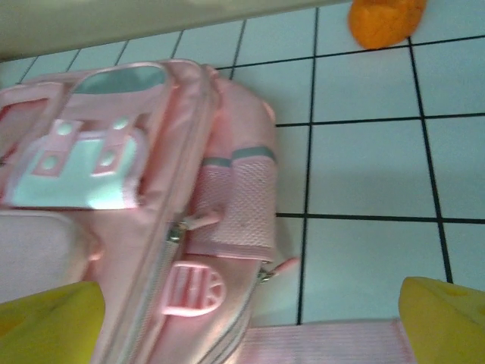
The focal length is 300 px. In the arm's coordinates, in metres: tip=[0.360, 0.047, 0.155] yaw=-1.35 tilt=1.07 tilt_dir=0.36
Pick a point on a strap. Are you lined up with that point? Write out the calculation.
Strap: at (326, 341)
Spot straight below the gripper: (298, 343)
Offset right in the picture ≈ 0.018 m
Offset up in the picture ≈ 0.000 m
Picture right, in the arm's axes = (cos(yaw), sin(yaw)) = (cos(-1.35), sin(-1.35)) = (0.219, -0.976)
Picture up, in the arm's axes = (-sin(yaw), cos(yaw)) = (0.976, 0.219)
Move = offset right × picture right + offset up × picture up = 0.018 × (0.219, -0.976) + 0.000 × (0.976, 0.219) = (0.004, -0.018) m
Goal = tip + move = (0.360, 0.047) + (0.004, -0.018) = (0.364, 0.029) m
Distance to move = √(0.004² + (-0.018)²) = 0.018 m
Lined up (within 0.02 m)? 0.018 < 0.02, so yes
